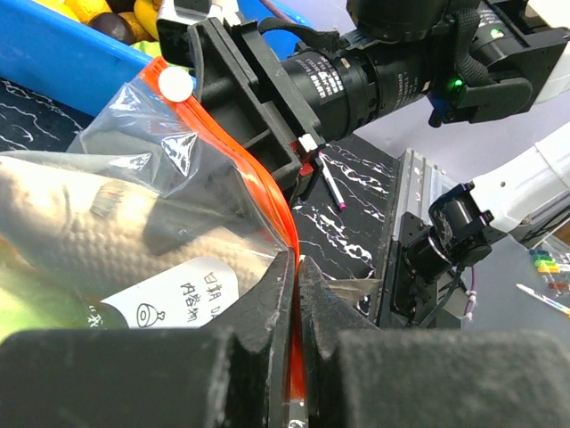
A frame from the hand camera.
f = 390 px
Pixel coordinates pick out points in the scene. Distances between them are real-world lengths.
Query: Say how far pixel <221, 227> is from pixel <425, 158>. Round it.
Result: Pixel <425, 158> lies at a distance from pixel <221, 227> of about 27 inches.
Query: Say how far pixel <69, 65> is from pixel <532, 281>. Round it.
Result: Pixel <532, 281> lies at a distance from pixel <69, 65> of about 31 inches.
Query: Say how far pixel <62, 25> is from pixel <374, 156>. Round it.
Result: Pixel <374, 156> lies at a distance from pixel <62, 25> of about 20 inches.
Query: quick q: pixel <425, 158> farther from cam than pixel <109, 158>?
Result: Yes.
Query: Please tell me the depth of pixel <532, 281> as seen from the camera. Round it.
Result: Seen from the camera, pixel <532, 281> lies at a depth of 27 inches.
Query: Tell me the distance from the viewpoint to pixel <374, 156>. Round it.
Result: From the viewpoint of this photo, pixel <374, 156> is 28 inches away.
